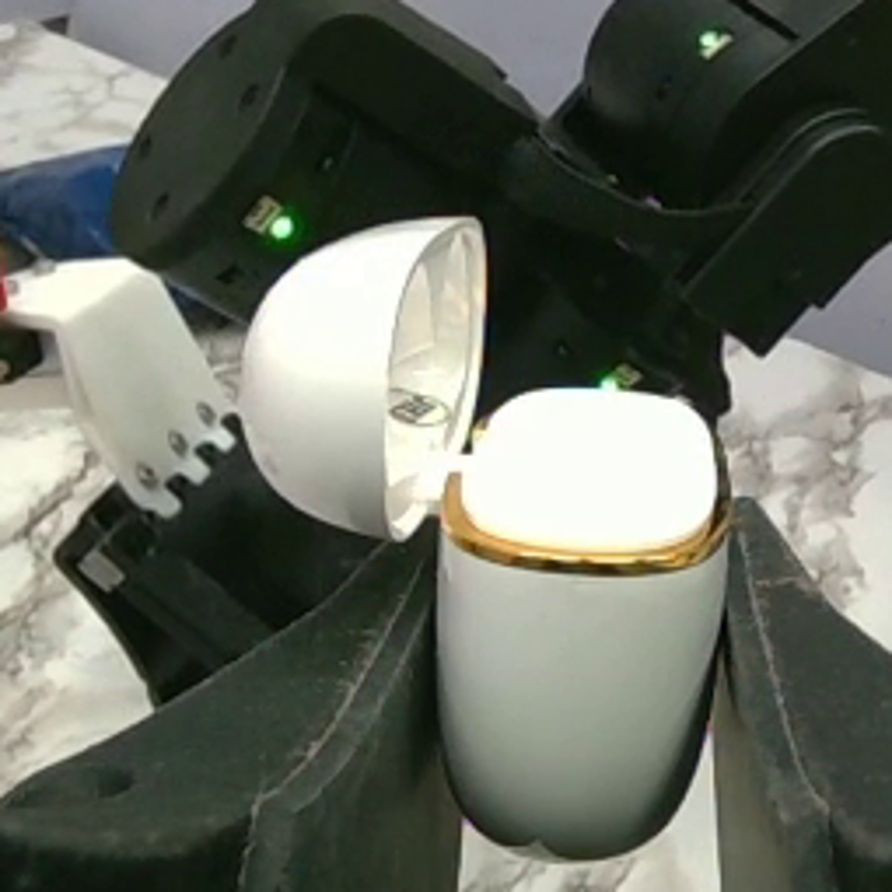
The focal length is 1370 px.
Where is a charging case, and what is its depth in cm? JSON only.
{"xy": [585, 501], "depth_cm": 10.8}
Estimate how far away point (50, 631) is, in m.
0.45
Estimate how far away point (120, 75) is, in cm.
89.5
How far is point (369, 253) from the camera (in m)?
0.12
